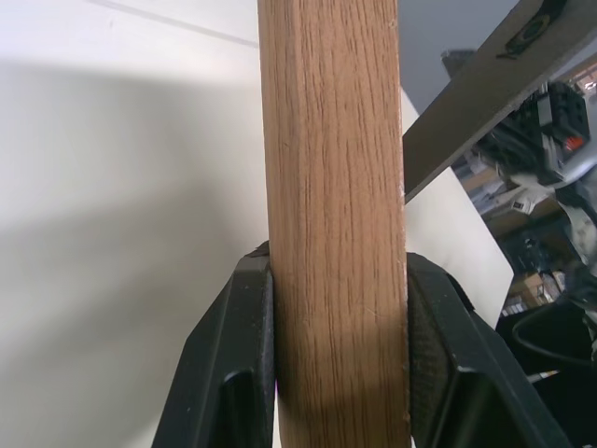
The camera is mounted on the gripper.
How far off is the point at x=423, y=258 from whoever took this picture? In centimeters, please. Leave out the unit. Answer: 8.5
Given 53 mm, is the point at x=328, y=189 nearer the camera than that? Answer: No
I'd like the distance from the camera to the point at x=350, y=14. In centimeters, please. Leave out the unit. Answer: 7.9
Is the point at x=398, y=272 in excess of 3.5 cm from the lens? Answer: Yes
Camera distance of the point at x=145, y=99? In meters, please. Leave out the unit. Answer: 0.221
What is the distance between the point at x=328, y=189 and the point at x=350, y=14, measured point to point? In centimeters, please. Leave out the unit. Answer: 3.9
